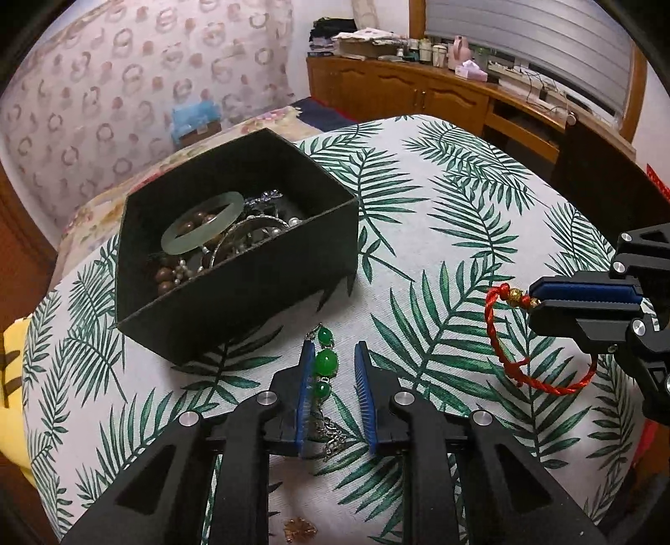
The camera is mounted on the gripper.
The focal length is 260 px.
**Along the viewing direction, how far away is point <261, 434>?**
about 0.06 metres

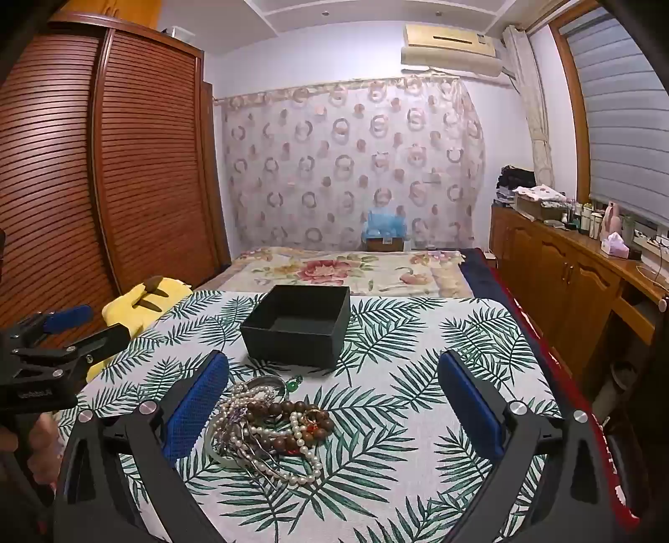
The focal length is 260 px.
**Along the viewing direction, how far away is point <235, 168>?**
about 2.13 metres

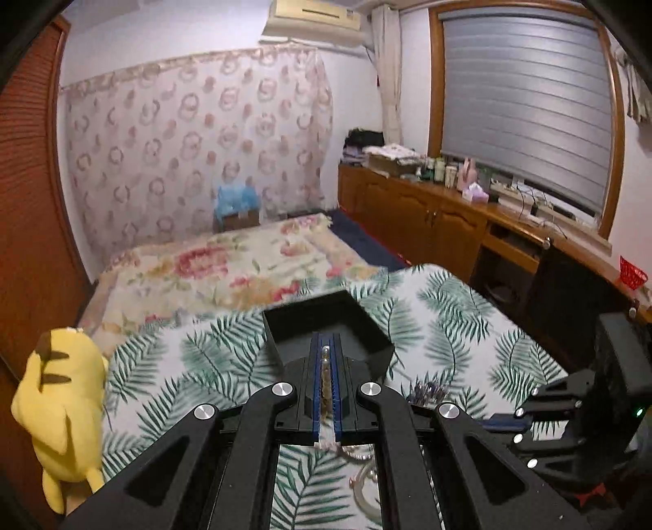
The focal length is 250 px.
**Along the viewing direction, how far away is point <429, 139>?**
about 1.70 metres

